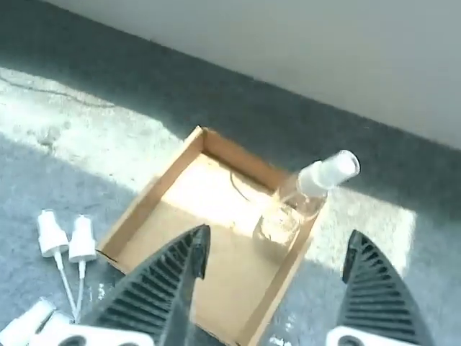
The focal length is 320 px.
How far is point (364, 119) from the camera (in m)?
0.40
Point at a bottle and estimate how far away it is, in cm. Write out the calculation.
Location: (298, 200)
Opposite edges: (283, 182), (318, 213)
Apparent size = sqrt((318 - 283)^2 + (213 - 182)^2) = 47 px
Real size ≈ 3.7 cm
Depth = focal length * real size / apparent size = 320 * 3.7 / 47 = 25.2 cm
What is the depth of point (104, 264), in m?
0.31
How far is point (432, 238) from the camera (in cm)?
34.4
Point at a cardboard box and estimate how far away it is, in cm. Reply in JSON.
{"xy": [217, 185], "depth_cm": 34.5}
